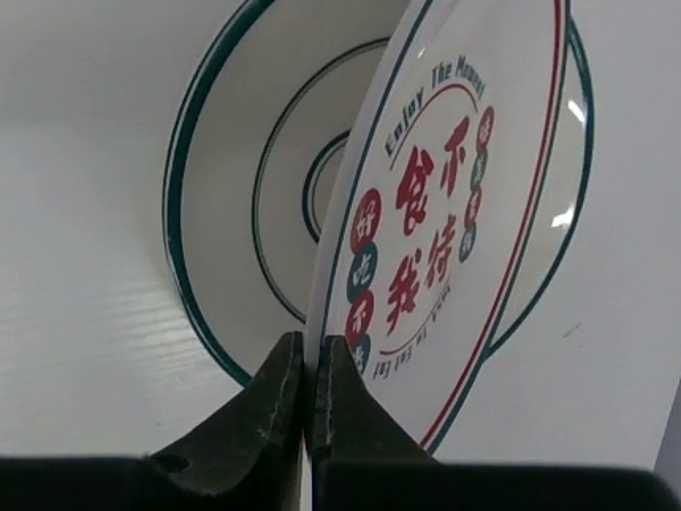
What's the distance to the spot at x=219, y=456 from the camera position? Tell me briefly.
From where the picture was taken, the spot at x=219, y=456 is about 3.0 in away.
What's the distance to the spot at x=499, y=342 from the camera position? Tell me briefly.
From where the picture was taken, the spot at x=499, y=342 is about 12.2 in away.
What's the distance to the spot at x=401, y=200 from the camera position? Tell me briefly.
From where the picture was taken, the spot at x=401, y=200 is about 6.9 in away.
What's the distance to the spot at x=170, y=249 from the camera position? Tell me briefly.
From where the picture was taken, the spot at x=170, y=249 is about 8.0 in away.
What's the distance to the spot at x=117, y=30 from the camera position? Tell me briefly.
From where the picture was taken, the spot at x=117, y=30 is about 7.0 in away.
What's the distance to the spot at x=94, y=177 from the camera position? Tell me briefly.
From where the picture was taken, the spot at x=94, y=177 is about 7.4 in away.
